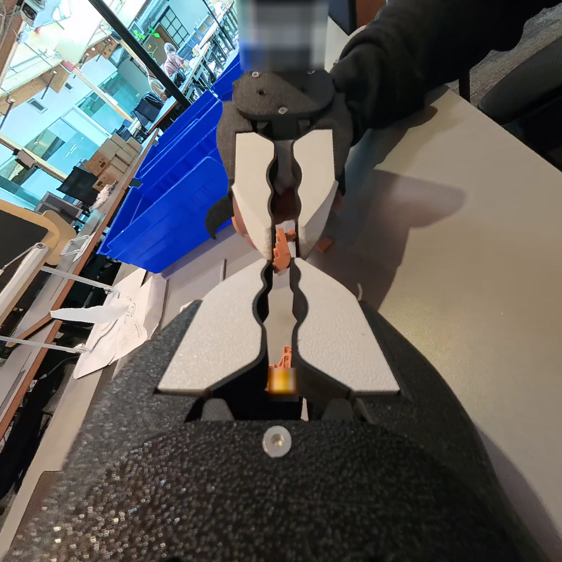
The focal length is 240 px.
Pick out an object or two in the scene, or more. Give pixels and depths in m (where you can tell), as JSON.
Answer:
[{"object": "grey table", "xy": [456, 273], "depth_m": 0.167}, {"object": "dark glove", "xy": [380, 76], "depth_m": 0.223}, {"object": "small orange brick", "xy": [324, 244]}]

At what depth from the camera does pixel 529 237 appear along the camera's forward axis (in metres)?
0.15

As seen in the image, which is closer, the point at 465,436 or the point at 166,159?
the point at 465,436

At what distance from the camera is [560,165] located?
23.6cm

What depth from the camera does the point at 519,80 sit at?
1.013 ft

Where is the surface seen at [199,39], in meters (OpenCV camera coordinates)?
(-1.587, -4.715, 4.607)

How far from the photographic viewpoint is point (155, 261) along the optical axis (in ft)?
1.47

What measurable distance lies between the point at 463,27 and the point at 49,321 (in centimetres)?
204.0

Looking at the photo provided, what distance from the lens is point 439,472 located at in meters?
0.04

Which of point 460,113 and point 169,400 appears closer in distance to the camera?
point 169,400

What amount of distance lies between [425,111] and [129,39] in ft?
5.19

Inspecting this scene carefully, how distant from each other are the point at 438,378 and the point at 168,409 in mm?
72

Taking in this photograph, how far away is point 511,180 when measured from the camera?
0.572 ft

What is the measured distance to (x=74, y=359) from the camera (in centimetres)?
148.1

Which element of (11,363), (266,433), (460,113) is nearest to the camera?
(266,433)

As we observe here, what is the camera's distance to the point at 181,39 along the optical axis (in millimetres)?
4776

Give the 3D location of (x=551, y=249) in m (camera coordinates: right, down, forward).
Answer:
(0.165, -0.019, 0.143)

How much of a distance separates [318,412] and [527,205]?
0.20 meters
